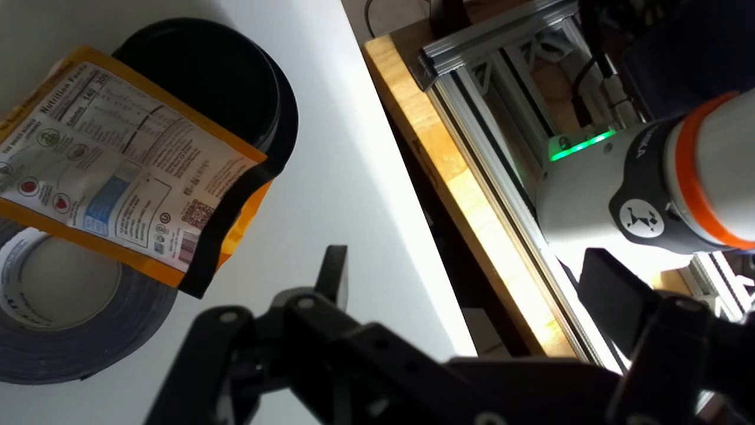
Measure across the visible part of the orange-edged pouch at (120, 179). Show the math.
Real size: about 13.1 cm
Endpoints: (82, 246), (170, 95)
Size in the image = sqrt((170 - 82)^2 + (246 - 95)^2) = 175 px
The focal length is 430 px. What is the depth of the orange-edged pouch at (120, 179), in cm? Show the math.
Depth = focal length * real size / size in the image = 430 * 13.1 / 175 = 32.2 cm
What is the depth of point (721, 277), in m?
0.548
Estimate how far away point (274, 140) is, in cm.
42.7
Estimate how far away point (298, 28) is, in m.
0.469
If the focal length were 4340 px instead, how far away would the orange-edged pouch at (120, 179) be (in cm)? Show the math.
Depth = focal length * real size / size in the image = 4340 * 13.1 / 175 = 324.9 cm
